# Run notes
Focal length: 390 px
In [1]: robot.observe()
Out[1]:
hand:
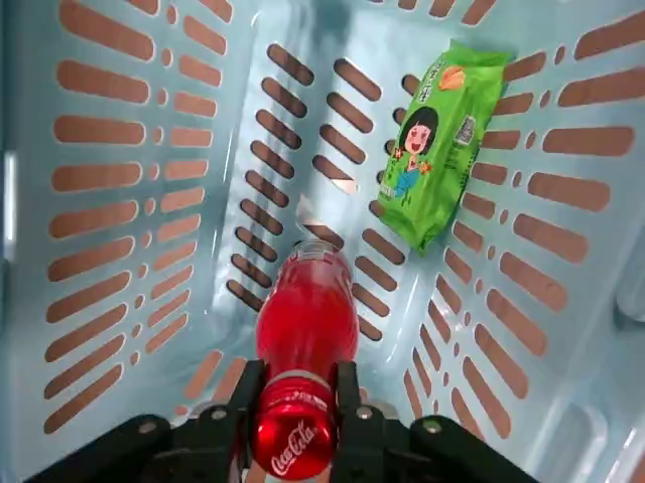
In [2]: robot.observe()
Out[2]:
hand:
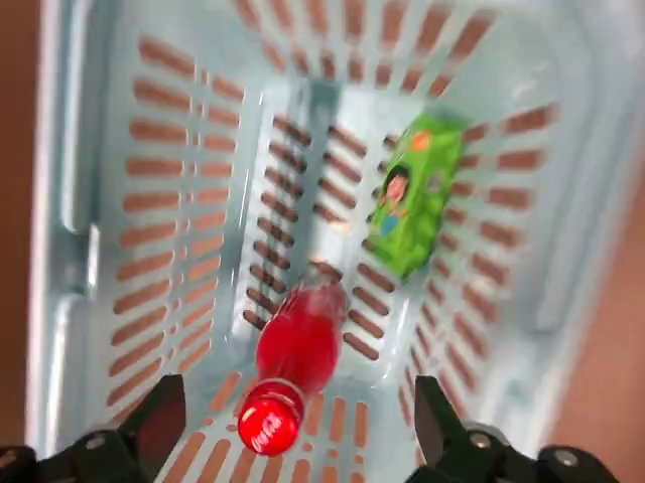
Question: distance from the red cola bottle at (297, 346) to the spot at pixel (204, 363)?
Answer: 16.3 cm.

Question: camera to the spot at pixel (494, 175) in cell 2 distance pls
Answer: 22.0 cm.

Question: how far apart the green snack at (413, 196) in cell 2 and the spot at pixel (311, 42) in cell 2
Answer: 12.2 cm.

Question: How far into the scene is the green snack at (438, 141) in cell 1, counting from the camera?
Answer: 22.4 cm.

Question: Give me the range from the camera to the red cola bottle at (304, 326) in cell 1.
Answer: 15.9 cm.

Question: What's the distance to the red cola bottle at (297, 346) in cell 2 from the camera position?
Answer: 20.1 cm.

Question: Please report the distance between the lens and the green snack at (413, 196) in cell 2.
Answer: 27.8 cm.

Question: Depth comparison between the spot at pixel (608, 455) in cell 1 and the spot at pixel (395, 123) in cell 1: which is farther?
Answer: The spot at pixel (395, 123) in cell 1.

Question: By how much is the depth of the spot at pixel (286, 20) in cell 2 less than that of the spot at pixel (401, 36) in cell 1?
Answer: 4.3 cm.

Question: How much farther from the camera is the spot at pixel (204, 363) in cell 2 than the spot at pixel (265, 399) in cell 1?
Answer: 21.0 cm.

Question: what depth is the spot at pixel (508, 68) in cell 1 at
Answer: 21.4 cm.

